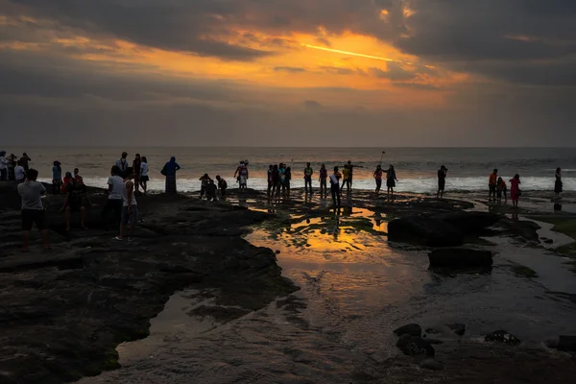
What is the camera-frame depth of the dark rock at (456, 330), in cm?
871.1
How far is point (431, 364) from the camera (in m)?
7.16
